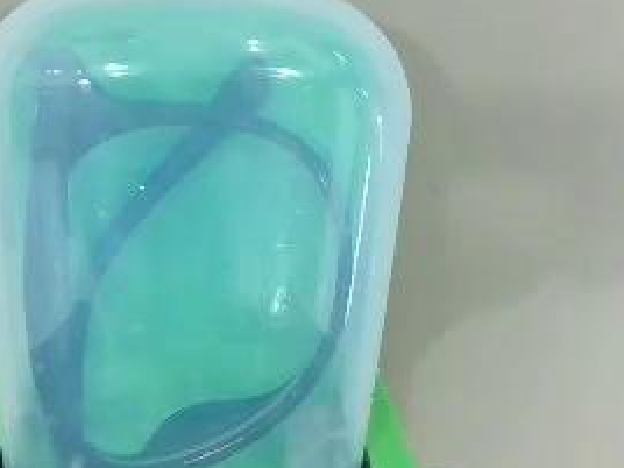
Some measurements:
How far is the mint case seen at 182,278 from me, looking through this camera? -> Maybe 11.7 cm.
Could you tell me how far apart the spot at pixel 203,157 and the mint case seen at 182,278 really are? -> 1.7 cm or so.
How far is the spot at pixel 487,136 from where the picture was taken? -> I'd estimate 15.3 cm.
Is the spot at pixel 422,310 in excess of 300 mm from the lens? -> no
